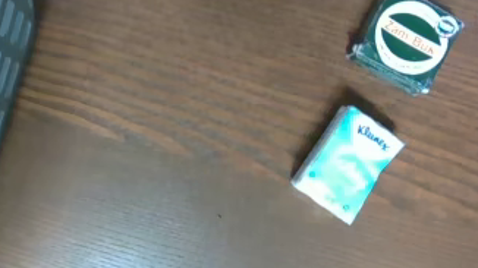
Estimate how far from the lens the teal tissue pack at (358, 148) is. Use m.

0.348 m

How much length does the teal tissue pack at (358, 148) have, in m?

0.074 m

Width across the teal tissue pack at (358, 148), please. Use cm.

5.0 cm

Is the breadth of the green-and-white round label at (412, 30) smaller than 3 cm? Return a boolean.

false

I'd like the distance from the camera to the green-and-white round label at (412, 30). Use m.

0.360 m

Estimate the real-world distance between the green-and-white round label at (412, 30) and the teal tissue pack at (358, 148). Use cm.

10.2 cm

